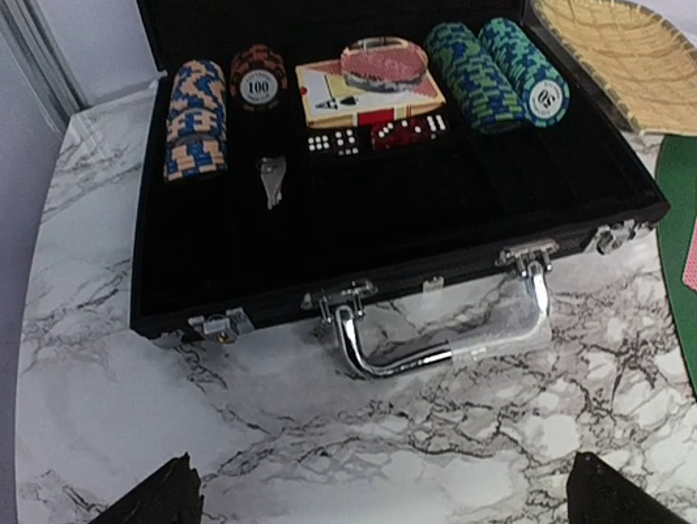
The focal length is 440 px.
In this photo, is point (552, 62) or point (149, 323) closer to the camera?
point (149, 323)

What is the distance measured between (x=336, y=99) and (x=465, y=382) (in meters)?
0.186

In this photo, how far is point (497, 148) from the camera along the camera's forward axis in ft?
0.803

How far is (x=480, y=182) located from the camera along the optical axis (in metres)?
0.237

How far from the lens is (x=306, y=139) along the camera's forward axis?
0.259 metres

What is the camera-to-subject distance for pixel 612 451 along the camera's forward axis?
0.568 feet

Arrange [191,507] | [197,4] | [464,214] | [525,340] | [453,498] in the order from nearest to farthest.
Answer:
[191,507] → [453,498] → [525,340] → [464,214] → [197,4]

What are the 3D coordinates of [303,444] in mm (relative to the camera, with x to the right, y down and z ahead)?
(-22, 84, 191)

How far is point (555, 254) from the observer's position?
22.3cm

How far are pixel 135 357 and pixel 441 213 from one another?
184 mm

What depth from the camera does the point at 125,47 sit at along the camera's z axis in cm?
33.2

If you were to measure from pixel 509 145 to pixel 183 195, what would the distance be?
19.4cm

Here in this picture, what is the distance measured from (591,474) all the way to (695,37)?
22.40 inches

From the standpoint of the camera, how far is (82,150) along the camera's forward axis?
1.022ft

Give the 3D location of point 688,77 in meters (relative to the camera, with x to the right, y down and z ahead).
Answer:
(0.302, -0.166, 0.287)

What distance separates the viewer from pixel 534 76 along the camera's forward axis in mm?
257

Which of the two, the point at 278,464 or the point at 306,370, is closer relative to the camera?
the point at 278,464

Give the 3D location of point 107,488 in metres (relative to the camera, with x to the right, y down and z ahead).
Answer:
(-0.124, 0.114, 0.182)

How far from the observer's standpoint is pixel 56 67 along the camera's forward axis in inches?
12.58

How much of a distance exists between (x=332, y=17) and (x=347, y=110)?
0.301ft

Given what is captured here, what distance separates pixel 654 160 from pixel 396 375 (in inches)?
9.85

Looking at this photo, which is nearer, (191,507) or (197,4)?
(191,507)

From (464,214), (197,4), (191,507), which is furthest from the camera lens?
(197,4)
